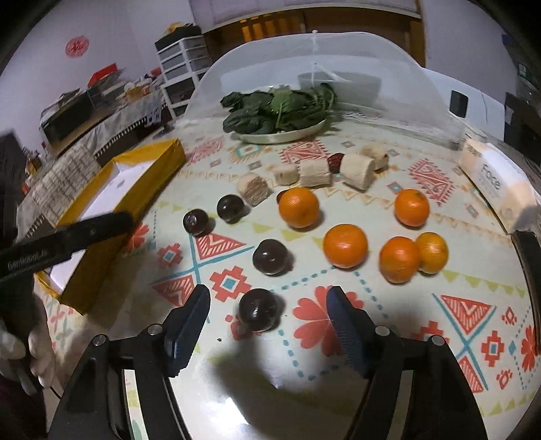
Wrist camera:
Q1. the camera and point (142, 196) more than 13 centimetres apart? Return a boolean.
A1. true

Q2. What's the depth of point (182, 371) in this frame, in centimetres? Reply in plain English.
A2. Relative to the camera, point (182, 371) sits at a depth of 11.9 centimetres.

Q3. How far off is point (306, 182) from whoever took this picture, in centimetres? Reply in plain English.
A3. The distance from the camera to point (306, 182) is 21.0 centimetres.

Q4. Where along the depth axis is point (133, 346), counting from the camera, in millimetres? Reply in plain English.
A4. The camera is separated from point (133, 346) by 60 millimetres.

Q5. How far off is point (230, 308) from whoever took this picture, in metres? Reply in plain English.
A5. The estimated depth of point (230, 308) from the camera is 0.148 metres.

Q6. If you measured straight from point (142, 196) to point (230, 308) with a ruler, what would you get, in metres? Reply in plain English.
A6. In the real scene, point (142, 196) and point (230, 308) are separated by 0.203 metres, point to point.

